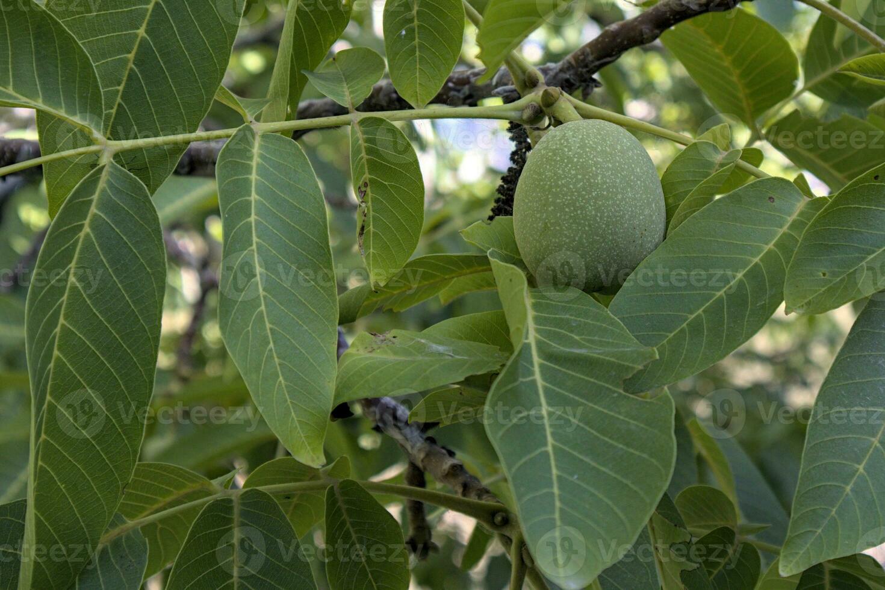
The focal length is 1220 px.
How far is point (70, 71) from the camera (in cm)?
35.0
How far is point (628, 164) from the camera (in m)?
0.369
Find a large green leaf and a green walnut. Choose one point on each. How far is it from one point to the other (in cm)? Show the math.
Large green leaf: pixel (278, 286), depth ≈ 34.0 cm
Green walnut: pixel (587, 207), depth ≈ 36.3 cm
Offset across the image ≈ 9.2 cm
Depth offset = 36.3 − 34.0 = 2.3 cm
Distance = √(offset across the image² + depth offset²) = √(9.2² + 2.3²) = 9.5 cm
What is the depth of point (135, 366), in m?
0.335
